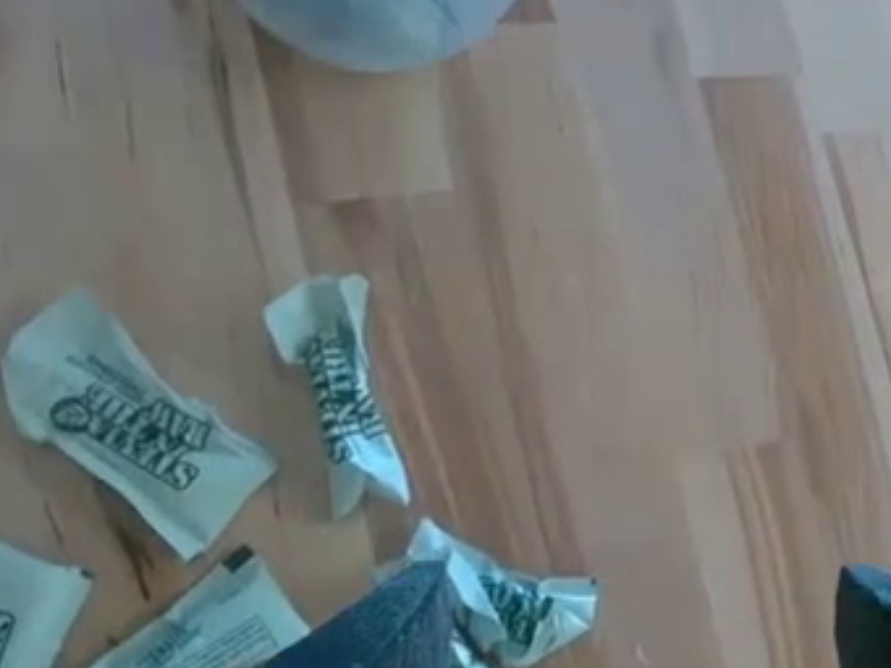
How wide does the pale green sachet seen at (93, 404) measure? 1.0 in
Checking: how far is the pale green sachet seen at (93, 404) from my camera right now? 7.4 in
